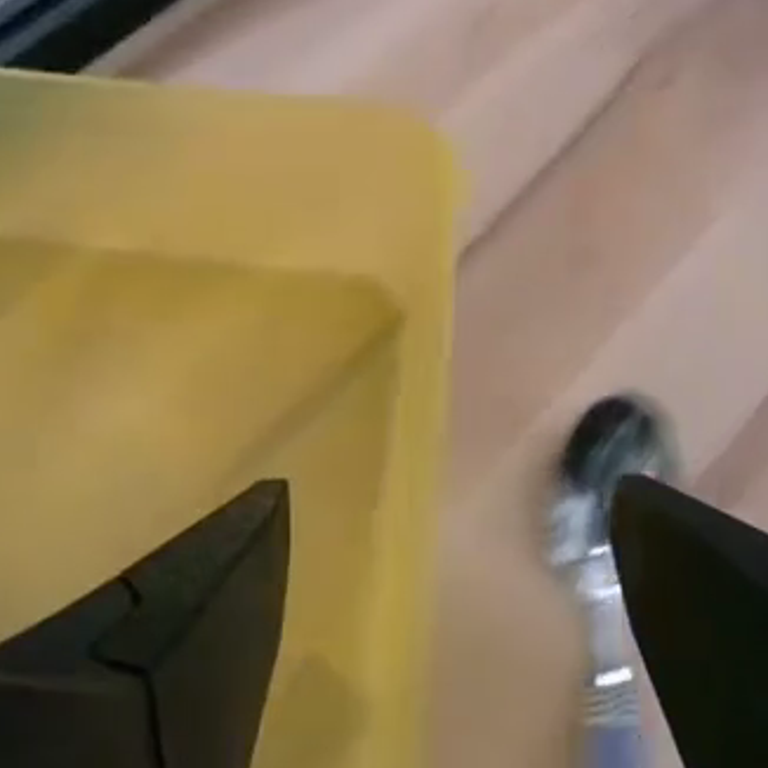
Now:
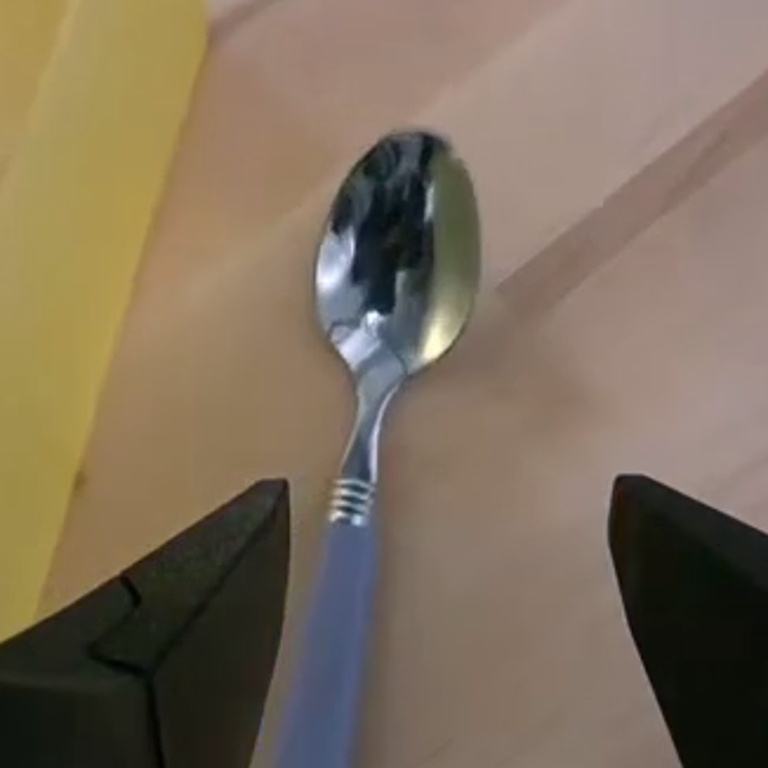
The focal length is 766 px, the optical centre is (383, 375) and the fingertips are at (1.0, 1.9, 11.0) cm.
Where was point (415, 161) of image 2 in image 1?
[632, 432]
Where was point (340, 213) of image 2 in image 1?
[568, 463]
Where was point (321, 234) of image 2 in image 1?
[544, 481]
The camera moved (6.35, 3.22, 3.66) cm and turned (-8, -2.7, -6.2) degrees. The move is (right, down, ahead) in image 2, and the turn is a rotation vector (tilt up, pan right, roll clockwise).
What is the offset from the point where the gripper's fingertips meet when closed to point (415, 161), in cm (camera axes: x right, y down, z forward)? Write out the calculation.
Match in image 1: (632, 432)
Lens distortion: small
With the camera's turn undone = (632, 432) rotated by (8, 2.7, 6.2) degrees = (670, 354)
Parallax in x = 670 - 415 = 255 px
Pixels from centre = 670 - 383 = 287 px
Depth = (focal length * move right - pixels from centre * move ahead) / parallax = (766 * 6.35 - 287 * 3.66) / 255 = (4864.1 - 1050.42) / 255 = 3813.68 / 255 = 15.0 cm
Right of the camera = (x - centre x) * depth / focal length = (415 - 383) * 15.0 / 766 = 0.6 cm
Down from the camera = (y - centre y) * depth / focal length = (161 - 375) * 15.0 / 766 = -4.2 cm
Offset = (right, down, depth) - fingertips = (0.6, -4.2, 15.0) - (1.0, 1.9, 11.0) = (-0.4, -6.1, 4.0) cm
Would closing now pinch that exact spot? no
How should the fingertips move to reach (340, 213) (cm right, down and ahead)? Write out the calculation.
Match in image 1: (568, 463)
Lens distortion: small
With the camera's turn undone = (568, 463) rotated by (8, 2.7, 6.2) degrees = (600, 378)
Parallax in x = 600 - 340 = 260 px
Pixels from centre = 600 - 383 = 217 px
Depth = (focal length * move right - pixels from centre * move ahead) / parallax = (766 * 6.35 - 217 * 3.66) / 260 = (4864.1 - 794.22) / 260 = 4069.88 / 260 = 15.7 cm
Right of the camera = (x - centre x) * depth / focal length = (340 - 383) * 15.7 / 766 = -0.9 cm
Down from the camera = (y - centre y) * depth / focal length = (213 - 375) * 15.7 / 766 = -3.3 cm
Offset = (right, down, depth) - fingertips = (-0.9, -3.3, 15.7) - (1.0, 1.9, 11.0) = (-1.9, -5.2, 4.7) cm
Would closing now pinch that exact spot? no
